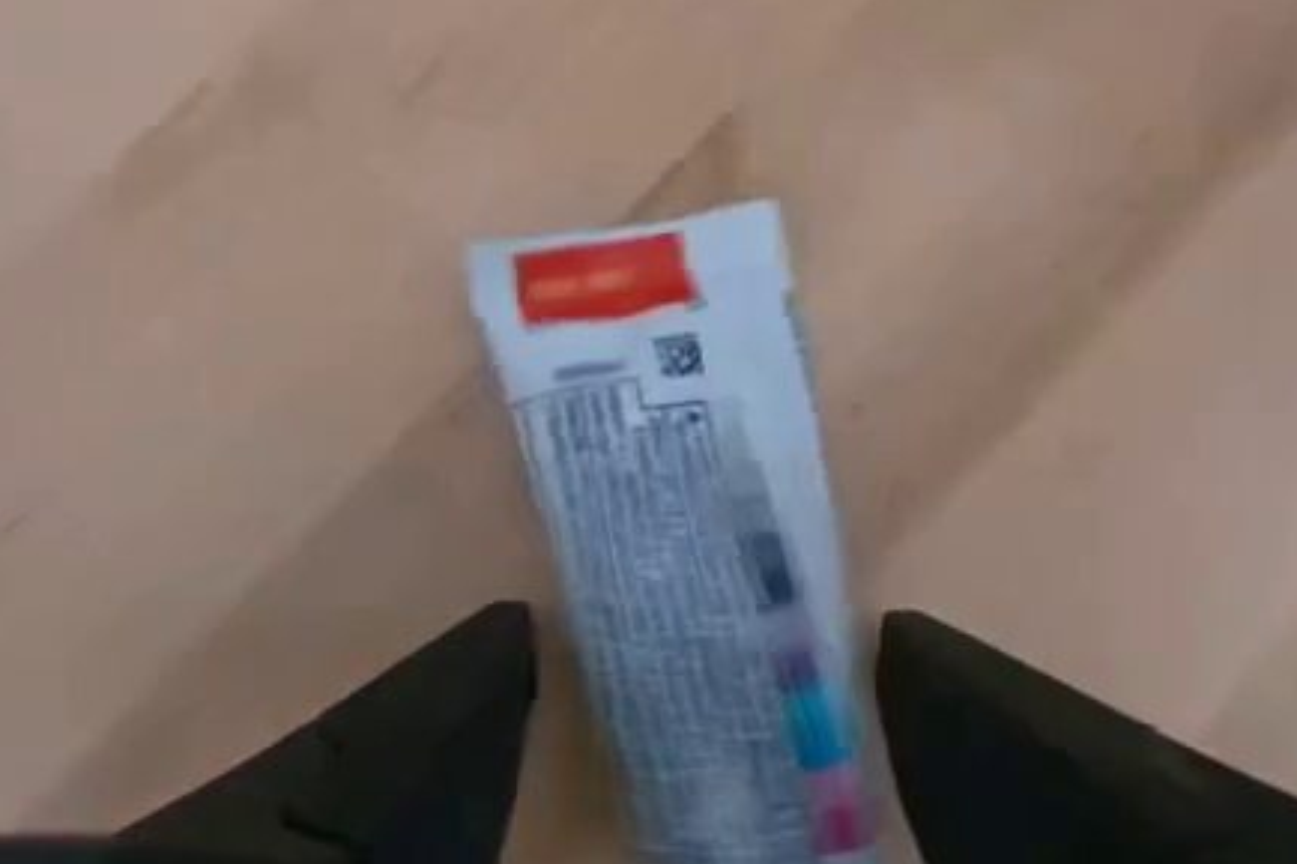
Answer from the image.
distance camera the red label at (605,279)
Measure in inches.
4.0 in.
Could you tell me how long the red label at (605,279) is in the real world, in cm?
My estimate is 1.8 cm.
